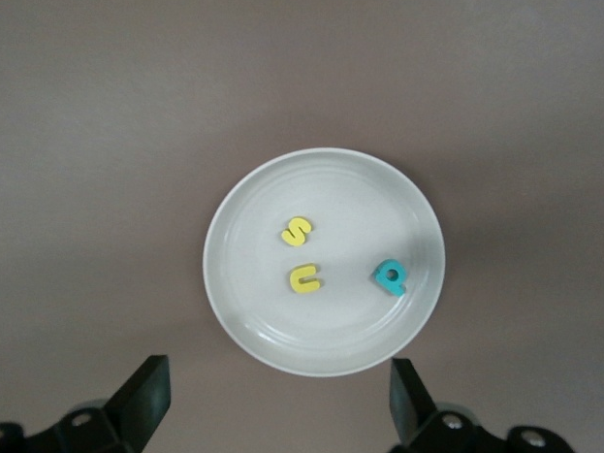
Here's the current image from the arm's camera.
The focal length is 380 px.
For the surface at (591, 340) versus the surface at (41, 22), closer to the camera is the surface at (41, 22).
The beige plate seen at (334, 189) sits 0.308 meters from the camera.
In camera coordinates, the surface at (492, 191) has a depth of 0.312 meters.
The camera depth at the surface at (143, 137) is 0.309 meters.
In this image, the depth of the surface at (246, 265) is roughly 0.326 meters.
The z-distance from the camera to the surface at (575, 142) is 0.301 meters.
